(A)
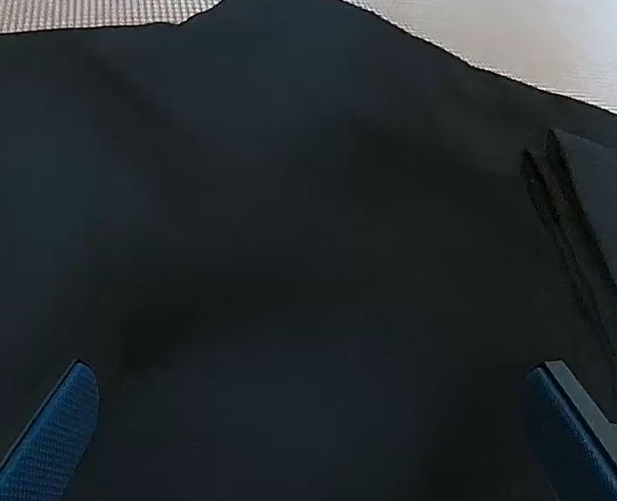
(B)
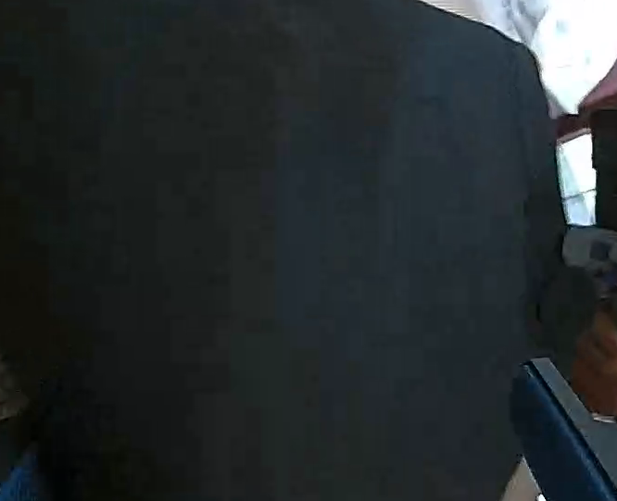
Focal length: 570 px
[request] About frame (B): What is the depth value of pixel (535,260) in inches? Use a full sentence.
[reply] Pixel (535,260) has a depth from the camera of 9.8in.
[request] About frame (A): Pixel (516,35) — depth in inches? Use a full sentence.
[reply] By my estimate, pixel (516,35) is 13.4in from the camera.
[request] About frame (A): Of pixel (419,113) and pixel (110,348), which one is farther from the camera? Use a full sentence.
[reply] As for pixel (110,348) and pixel (419,113), the farther away is pixel (419,113).
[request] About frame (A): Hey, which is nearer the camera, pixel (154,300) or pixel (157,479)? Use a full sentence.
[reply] Comparing how far pixel (154,300) and pixel (157,479) are from the camera, the nearer is pixel (157,479).
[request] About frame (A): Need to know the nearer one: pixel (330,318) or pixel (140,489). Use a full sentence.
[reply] Comparing how far pixel (330,318) and pixel (140,489) are from the camera, the nearer is pixel (140,489).
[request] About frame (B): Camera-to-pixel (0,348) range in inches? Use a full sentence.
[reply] The estimated depth of pixel (0,348) from the camera is 4.2in.
